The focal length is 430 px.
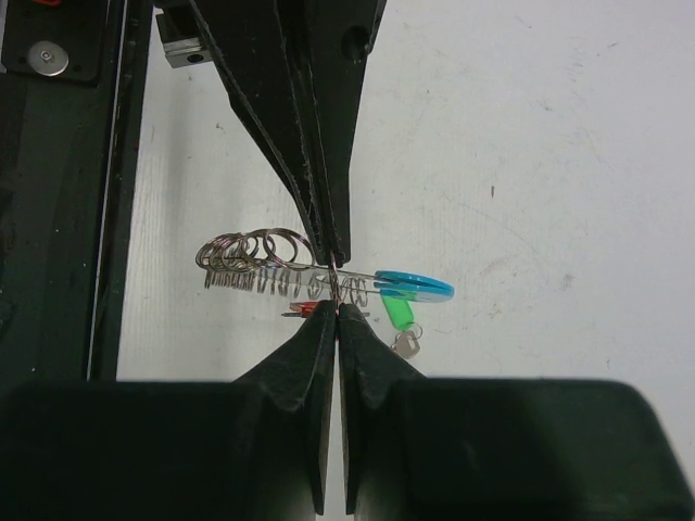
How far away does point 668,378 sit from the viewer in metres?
0.485

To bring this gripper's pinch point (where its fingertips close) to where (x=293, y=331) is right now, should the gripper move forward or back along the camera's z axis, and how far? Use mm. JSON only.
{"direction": "forward", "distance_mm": 234}

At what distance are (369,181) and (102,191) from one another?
0.775 feet

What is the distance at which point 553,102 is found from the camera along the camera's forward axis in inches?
19.01

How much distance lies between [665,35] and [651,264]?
297 mm

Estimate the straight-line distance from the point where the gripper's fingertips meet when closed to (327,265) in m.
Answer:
0.019

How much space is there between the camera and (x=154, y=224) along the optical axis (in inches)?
14.31

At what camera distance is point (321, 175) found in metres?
0.135

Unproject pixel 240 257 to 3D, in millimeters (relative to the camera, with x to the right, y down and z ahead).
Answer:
(-44, -1, 179)

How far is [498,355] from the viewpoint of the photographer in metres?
0.433

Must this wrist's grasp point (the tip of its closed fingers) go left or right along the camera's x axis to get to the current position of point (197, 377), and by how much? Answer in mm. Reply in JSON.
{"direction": "left", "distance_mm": 122}

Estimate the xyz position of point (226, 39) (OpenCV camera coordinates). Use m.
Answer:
(-0.029, -0.054, 0.104)

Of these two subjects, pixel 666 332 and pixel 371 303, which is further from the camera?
pixel 666 332

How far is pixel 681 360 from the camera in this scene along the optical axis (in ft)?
1.615

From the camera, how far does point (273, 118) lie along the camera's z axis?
120mm

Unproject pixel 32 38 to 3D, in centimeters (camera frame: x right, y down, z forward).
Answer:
(-25.6, -18.1, 34.6)

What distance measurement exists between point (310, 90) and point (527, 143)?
0.415 m

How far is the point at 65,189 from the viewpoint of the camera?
0.348 m

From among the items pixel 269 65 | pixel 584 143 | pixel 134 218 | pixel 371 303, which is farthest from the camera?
pixel 584 143

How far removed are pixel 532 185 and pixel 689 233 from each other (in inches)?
8.90

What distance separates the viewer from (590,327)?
1.525 feet

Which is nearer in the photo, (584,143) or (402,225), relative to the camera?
(402,225)

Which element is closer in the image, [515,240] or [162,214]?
[162,214]

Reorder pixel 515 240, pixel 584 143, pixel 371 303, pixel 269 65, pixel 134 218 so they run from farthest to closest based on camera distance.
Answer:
pixel 584 143 → pixel 515 240 → pixel 371 303 → pixel 134 218 → pixel 269 65

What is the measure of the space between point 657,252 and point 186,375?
0.533 m

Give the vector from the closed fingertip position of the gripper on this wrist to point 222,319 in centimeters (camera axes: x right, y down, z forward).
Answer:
(-10.4, 3.4, 22.0)

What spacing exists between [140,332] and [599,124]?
0.537m
